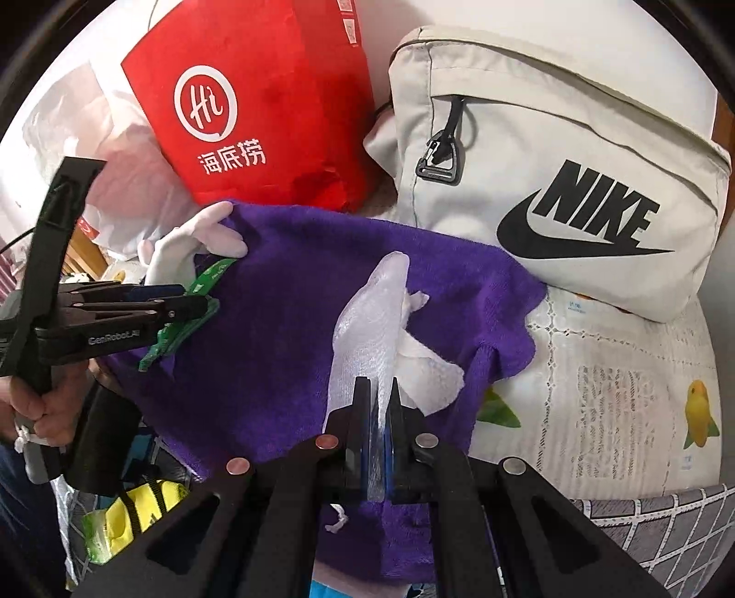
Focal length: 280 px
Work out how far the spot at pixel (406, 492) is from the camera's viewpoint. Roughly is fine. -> 0.07 meters, roughly.
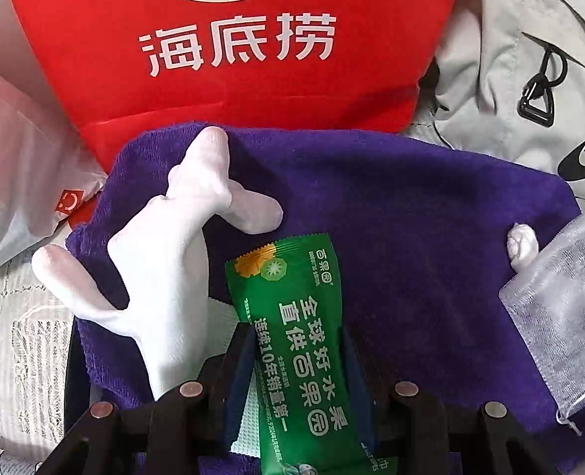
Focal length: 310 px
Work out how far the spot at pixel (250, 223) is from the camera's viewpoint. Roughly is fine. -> 0.15 meters, roughly.
